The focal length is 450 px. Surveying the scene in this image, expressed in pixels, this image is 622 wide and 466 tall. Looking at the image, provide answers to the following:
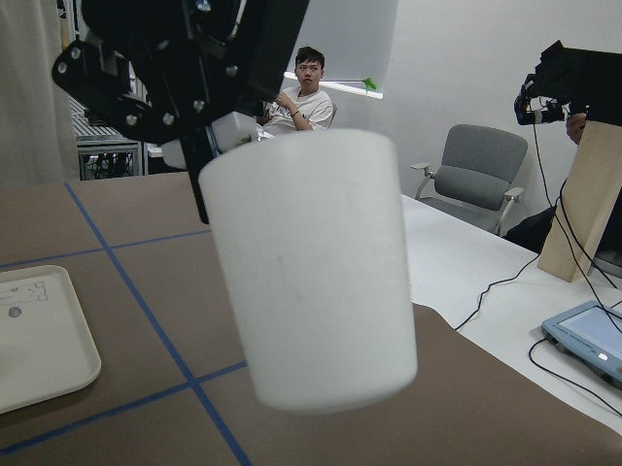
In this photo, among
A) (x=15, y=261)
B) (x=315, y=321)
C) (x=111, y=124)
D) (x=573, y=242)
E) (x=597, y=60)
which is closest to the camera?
(x=315, y=321)

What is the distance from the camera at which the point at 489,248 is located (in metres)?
1.302

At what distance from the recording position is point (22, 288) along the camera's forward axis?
69.1 centimetres

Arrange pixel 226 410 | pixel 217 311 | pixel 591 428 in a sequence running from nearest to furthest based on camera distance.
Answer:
pixel 226 410 → pixel 591 428 → pixel 217 311

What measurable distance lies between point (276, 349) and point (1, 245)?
84.9 centimetres

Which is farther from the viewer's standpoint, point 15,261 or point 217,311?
point 15,261

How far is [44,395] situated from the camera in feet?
1.642

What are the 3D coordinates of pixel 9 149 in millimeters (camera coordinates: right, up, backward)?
(-1009, 275, -1491)

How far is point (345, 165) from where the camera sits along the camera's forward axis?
0.153 m

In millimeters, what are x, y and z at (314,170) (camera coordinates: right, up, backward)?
(1, 20, -150)

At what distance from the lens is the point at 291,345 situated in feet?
0.511

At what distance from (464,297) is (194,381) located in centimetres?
67.9

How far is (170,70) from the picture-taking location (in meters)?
0.190

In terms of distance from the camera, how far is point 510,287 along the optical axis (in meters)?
1.092

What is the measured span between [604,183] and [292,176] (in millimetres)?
1154

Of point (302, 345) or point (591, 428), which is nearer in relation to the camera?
point (302, 345)

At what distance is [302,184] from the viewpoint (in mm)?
149

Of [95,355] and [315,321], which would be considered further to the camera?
[95,355]

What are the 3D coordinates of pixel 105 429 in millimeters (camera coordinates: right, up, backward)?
(-220, -211, -477)

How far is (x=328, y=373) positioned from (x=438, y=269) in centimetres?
104.0

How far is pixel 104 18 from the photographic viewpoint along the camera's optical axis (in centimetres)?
19.8

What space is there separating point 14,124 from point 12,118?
0.019m

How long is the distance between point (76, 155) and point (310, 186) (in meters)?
1.767
